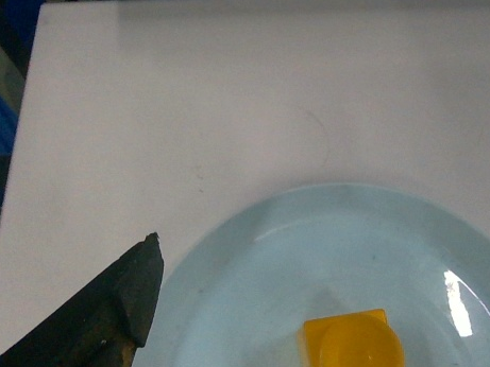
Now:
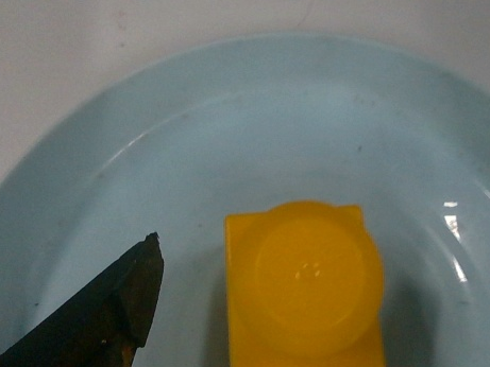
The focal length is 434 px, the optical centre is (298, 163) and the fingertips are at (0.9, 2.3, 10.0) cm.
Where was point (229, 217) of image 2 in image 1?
[306, 322]
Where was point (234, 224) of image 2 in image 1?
[310, 326]
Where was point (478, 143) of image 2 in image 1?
[455, 249]
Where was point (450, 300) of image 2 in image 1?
[445, 363]
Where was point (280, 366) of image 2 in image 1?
out of view
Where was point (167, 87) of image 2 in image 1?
[241, 225]
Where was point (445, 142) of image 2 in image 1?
[431, 248]
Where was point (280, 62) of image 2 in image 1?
[314, 201]
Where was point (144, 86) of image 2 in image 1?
[227, 227]
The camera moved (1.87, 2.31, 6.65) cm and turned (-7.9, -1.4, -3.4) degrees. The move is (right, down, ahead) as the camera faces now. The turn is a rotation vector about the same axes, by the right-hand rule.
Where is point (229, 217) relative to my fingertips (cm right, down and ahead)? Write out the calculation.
Same point in image 1: (306, 322)
Lens distortion: small
Corrected for the turn = (306, 322) rotated by (7.9, 1.4, 3.4) degrees = (309, 258)
Parallax in x = 309 - 229 = 80 px
Pixels from centre = 309 - 298 = 11 px
Depth = (focal length · move right - pixels from centre · move ahead) / parallax = (434 · 1.87 - 11 · 6.65) / 80 = (811.58 - 73.15) / 80 = 738.43 / 80 = 9.2 cm
Right of the camera = (x - centre x) · depth / focal length = (229 - 298) · 9.2 / 434 = -1.5 cm
Down from the camera = (y - centre y) · depth / focal length = (217 - 163) · 9.2 / 434 = 1.1 cm
From the fingertips = (right, down, depth) - fingertips = (-1.5, 1.1, 9.2) - (0.9, 2.3, 10.0) = (-2.4, -1.2, -0.8) cm
Would closing now pinch that exact spot? maybe
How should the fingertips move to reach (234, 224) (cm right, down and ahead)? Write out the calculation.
Same point in image 1: (310, 326)
Lens distortion: small
Corrected for the turn = (310, 326) rotated by (7.9, 1.4, 3.4) degrees = (312, 262)
Parallax in x = 312 - 234 = 78 px
Pixels from centre = 312 - 298 = 14 px
Depth = (focal length · move right - pixels from centre · move ahead) / parallax = (434 · 1.87 - 14 · 6.65) / 78 = (811.58 - 93.1) / 78 = 718.48 / 78 = 9.2 cm
Right of the camera = (x - centre x) · depth / focal length = (234 - 298) · 9.2 / 434 = -1.4 cm
Down from the camera = (y - centre y) · depth / focal length = (224 - 163) · 9.2 / 434 = 1.3 cm
From the fingertips = (right, down, depth) - fingertips = (-1.4, 1.3, 9.2) - (0.9, 2.3, 10.0) = (-2.3, -1.0, -0.8) cm
Would closing now pinch that exact spot? maybe
